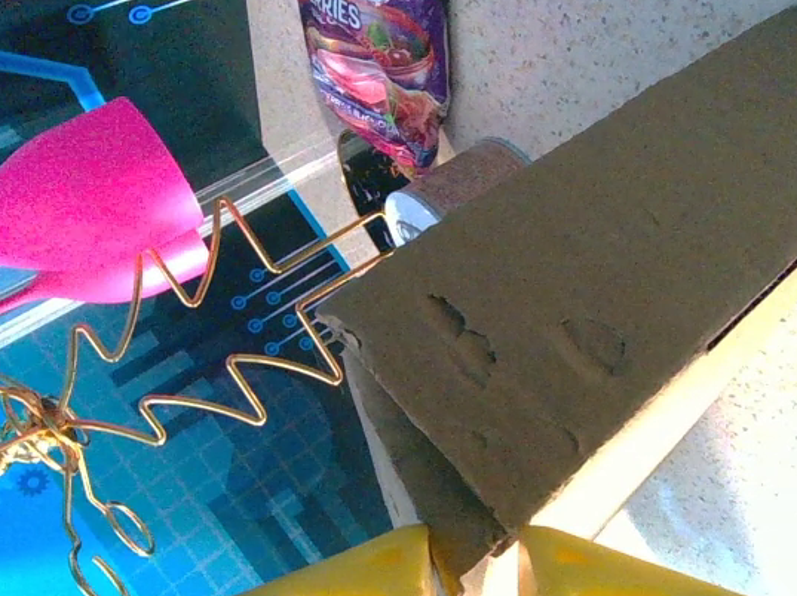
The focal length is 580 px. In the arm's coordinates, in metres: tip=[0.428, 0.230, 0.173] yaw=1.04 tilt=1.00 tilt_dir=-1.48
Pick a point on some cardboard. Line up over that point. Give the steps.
Cardboard: at (539, 347)
Where the gripper would land: (487, 549)
Offset right in the picture ≈ -0.019 m, after correcting for the viewing angle (in raw pixels, the point is right of the landing spot)
Offset up in the picture ≈ 0.010 m
Picture right, in the arm's axes = (cos(yaw), sin(yaw)) = (cos(1.04), sin(1.04)) = (0.506, 0.862)
Picture up, in the arm's axes = (-sin(yaw), cos(yaw)) = (-0.862, 0.506)
Move = offset right × picture right + offset up × picture up = -0.019 × (0.506, 0.862) + 0.010 × (-0.862, 0.506) = (-0.018, -0.011) m
Goal = tip + move = (0.428, 0.230) + (-0.018, -0.011) = (0.410, 0.219) m
Length of the move = √((-0.018)² + (-0.011)²) = 0.021 m
Lined up before moving (within 0.02 m)? 0.021 ≥ 0.02, so no
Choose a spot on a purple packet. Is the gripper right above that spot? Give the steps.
Purple packet: at (374, 30)
Where the gripper would land: (487, 549)
Offset right in the picture ≈ -0.234 m
Offset up in the picture ≈ -0.049 m, after correcting for the viewing angle (in raw pixels, the point is above the landing spot)
Picture right, in the arm's axes = (cos(yaw), sin(yaw)) = (cos(1.04), sin(1.04)) = (0.506, 0.862)
Picture up, in the arm's axes = (-sin(yaw), cos(yaw)) = (-0.862, 0.506)
Move = offset right × picture right + offset up × picture up = -0.234 × (0.506, 0.862) + (-0.049) × (-0.862, 0.506) = (-0.076, -0.227) m
Goal = tip + move = (0.428, 0.230) + (-0.076, -0.227) = (0.352, 0.003) m
Length of the move = √((-0.076)² + (-0.227)²) = 0.239 m
Lined up (within 0.02 m)? 0.239 ≥ 0.02, so no
